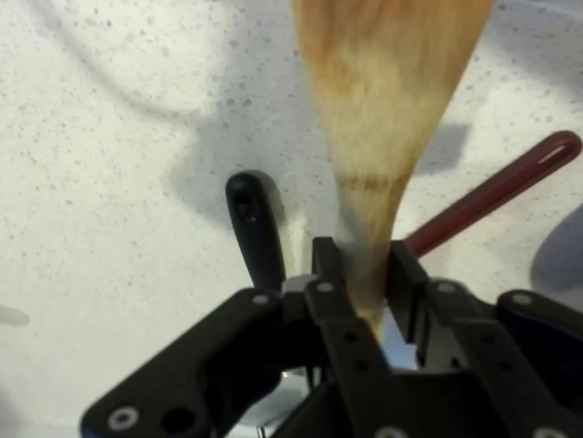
Check: the point at 350,166 nearer than 23 cm to camera? yes
Please estimate how far the point at 399,252 lies from the point at 403,61. (in cm) Round it. 6 cm
From the camera, how far is the point at 403,61 in cm? Round it. 12 cm
How far is the point at 84,368 to the point at 285,37 in cm? Round it. 43 cm
does the camera sit more than 16 cm from the point at 83,128 yes
What is the distance between the camera and the point at 285,37 in cm? Round it. 20 cm
Is it the point at 386,395 or the point at 84,368 that's closer to the camera? the point at 386,395
How far is the point at 83,128 located from the point at 350,166 in cm? Round it. 17 cm
